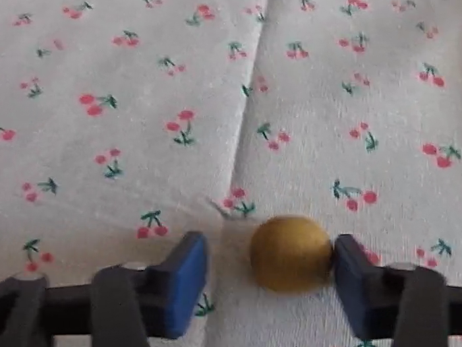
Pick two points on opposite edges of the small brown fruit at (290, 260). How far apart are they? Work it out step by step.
Real size ≈ 2.6 cm
Edge pixels: (290, 216), (290, 294)
Size in the image = 294 - 216 = 78 px
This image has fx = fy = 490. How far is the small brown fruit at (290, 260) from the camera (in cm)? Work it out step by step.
Depth = focal length · real size / size in the image = 490 · 2.6 / 78 = 16.3 cm
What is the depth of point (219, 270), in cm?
16.4
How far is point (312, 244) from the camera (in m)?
0.153
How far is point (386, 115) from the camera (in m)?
0.218
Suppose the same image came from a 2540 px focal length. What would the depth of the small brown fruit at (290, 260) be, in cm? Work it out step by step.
Depth = focal length · real size / size in the image = 2540 · 2.6 / 78 = 84.7 cm
